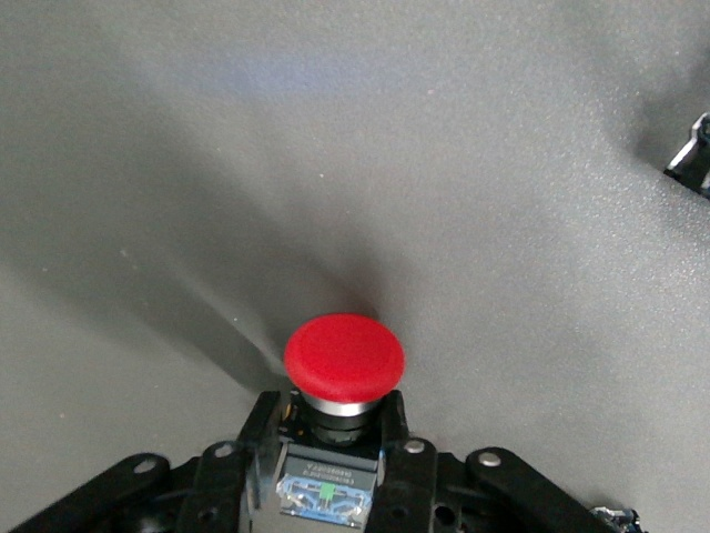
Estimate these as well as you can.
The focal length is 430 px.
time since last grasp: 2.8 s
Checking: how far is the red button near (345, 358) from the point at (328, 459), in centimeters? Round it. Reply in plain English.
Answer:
4 cm
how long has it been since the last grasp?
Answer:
2.8 s
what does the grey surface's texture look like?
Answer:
fine and grainy, with tiny light specks
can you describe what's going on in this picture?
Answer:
a black gripper at the bottom of the view is around a part with a round red cap on top and a metallic ring beneath it. the background is a plain grey surface with soft shadows, and part of a black and silver object shows at the right edge.
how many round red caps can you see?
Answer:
just one
